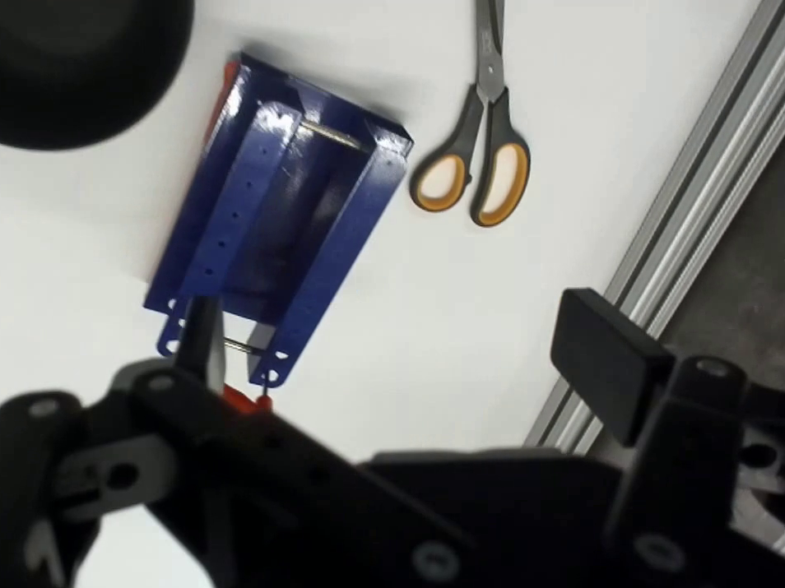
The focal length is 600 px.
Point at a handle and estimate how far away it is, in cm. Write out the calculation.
Pixel: (503, 136)
Edges: (484, 155), (530, 163)
Size in the image = √((530 - 484)² + (163 - 155)²) = 47 px
Actual size ≈ 3.8 cm
Depth = focal length × actual size / size in the image = 600 × 3.8 / 47 = 48.5 cm
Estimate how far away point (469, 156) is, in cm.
47.0
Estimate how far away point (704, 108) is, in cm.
48.4
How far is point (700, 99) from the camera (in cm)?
47.6
